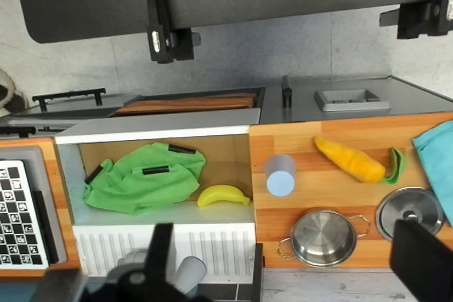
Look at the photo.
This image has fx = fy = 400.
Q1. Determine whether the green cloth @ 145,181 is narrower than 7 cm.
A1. no

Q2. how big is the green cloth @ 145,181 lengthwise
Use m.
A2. about 0.257 m

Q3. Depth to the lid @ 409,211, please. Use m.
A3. about 0.612 m

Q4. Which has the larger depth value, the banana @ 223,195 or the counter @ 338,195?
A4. the banana

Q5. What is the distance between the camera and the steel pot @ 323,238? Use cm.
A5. about 65.1 cm

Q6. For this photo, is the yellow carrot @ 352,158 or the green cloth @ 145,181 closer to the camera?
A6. the yellow carrot

